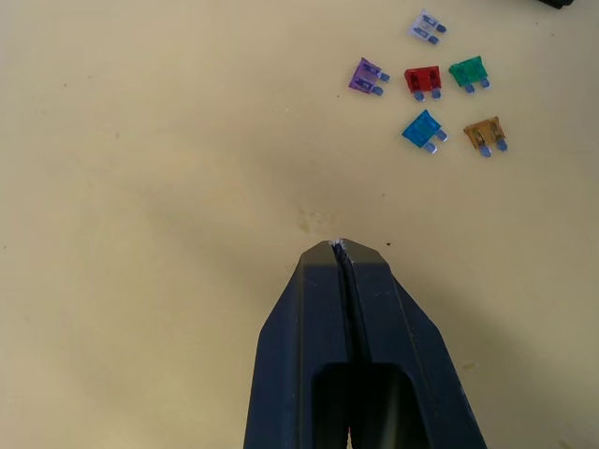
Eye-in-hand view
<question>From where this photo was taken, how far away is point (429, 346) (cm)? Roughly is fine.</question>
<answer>about 6 cm</answer>
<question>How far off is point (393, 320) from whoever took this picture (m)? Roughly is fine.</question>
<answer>about 0.06 m</answer>
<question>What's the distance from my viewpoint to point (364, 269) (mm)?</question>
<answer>about 74 mm</answer>
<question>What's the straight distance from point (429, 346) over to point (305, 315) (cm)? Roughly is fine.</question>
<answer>about 2 cm</answer>
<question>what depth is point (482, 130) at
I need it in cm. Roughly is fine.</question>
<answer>about 18 cm</answer>
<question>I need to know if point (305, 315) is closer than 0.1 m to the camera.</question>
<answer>yes</answer>
